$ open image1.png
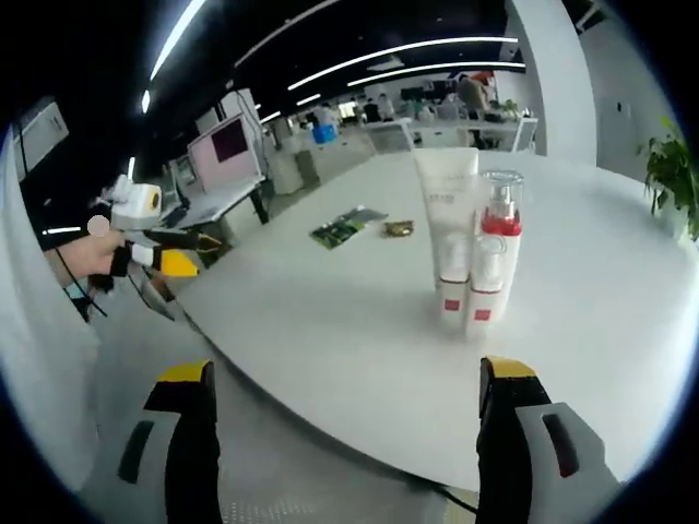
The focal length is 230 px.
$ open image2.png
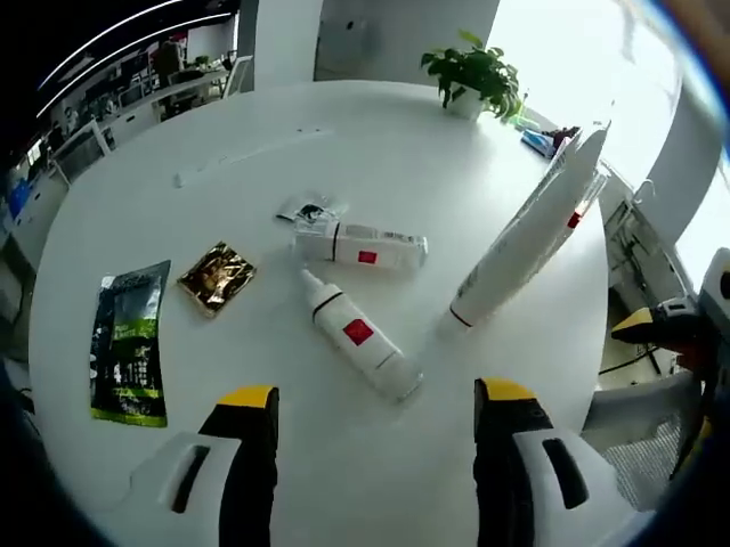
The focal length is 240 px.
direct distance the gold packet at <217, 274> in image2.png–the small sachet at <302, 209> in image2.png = 12 cm
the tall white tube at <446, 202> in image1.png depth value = 19 cm
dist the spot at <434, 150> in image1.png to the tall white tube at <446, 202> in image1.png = 5 cm
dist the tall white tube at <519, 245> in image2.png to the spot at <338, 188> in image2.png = 24 cm
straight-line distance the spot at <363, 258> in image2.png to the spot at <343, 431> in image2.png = 14 cm
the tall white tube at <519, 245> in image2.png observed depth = 10 cm
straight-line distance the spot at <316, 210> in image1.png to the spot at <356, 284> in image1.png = 39 cm
